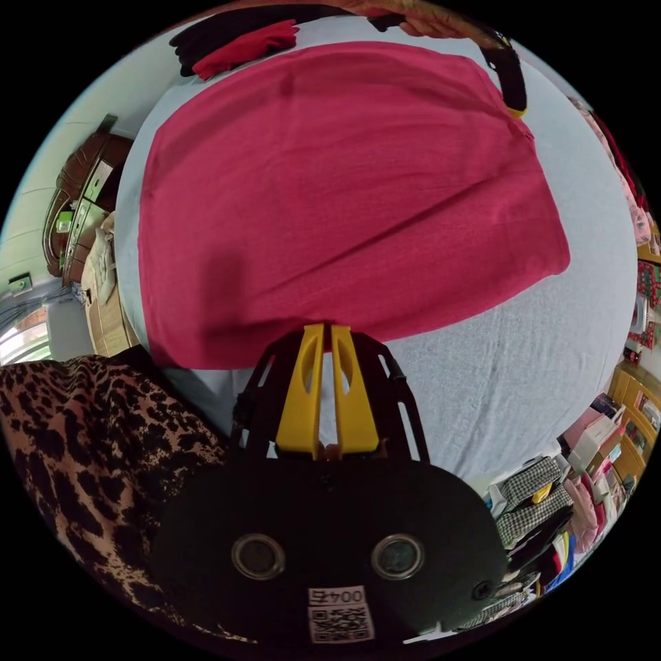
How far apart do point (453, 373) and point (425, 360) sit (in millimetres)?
52

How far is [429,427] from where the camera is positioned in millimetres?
270

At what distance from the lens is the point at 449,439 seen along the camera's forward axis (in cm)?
27.1

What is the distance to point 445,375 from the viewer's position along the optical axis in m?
0.25

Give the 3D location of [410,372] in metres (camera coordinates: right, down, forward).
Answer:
(0.116, 0.050, 0.255)

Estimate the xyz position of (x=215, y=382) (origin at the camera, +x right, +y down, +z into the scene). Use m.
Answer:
(-0.231, 0.091, 0.342)

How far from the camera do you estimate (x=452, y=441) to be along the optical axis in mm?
271

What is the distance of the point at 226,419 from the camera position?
365mm

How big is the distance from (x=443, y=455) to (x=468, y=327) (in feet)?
0.81

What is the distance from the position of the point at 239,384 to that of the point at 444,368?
339 millimetres

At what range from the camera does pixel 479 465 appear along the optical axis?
0.899 ft

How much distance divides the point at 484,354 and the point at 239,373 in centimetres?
40.0

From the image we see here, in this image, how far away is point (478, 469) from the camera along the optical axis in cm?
27.7

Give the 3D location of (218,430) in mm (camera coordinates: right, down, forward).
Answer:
(-266, 224, 384)

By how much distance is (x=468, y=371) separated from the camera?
0.24 meters

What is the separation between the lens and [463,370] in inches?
9.37
